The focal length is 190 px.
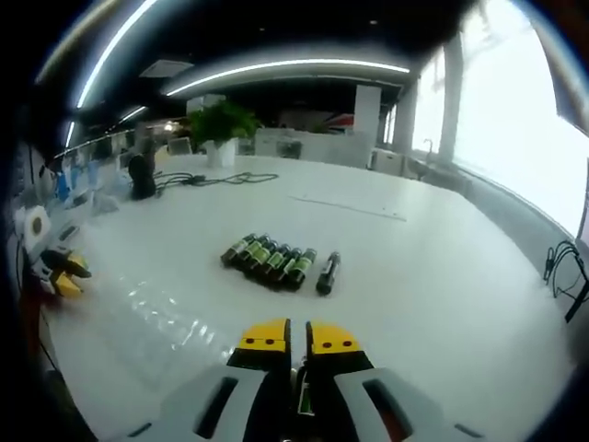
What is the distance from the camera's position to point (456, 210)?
52.2cm

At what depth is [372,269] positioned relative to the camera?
0.830 ft

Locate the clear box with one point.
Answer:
(170, 322)

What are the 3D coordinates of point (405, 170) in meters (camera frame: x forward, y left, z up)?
(2.161, -1.294, 0.693)

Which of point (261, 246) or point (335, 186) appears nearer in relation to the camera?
point (261, 246)

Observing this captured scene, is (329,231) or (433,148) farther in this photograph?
(433,148)

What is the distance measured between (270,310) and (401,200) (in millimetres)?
512

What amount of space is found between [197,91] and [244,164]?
5442 mm

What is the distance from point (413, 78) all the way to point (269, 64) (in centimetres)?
315.3

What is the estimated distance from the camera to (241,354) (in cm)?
7.0

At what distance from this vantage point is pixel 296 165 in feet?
2.840

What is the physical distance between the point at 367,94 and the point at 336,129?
1.318m

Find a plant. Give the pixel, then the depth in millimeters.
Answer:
[222,123], 680 millimeters

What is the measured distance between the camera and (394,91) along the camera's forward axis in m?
3.670

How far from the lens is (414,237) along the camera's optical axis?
339 millimetres

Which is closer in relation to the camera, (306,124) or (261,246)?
(261,246)

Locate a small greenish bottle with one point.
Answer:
[301, 394]

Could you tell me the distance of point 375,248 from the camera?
0.983 feet

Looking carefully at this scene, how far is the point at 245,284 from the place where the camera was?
0.705 feet

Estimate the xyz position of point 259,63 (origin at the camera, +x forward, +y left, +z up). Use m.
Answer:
(3.090, 0.958, 3.544)
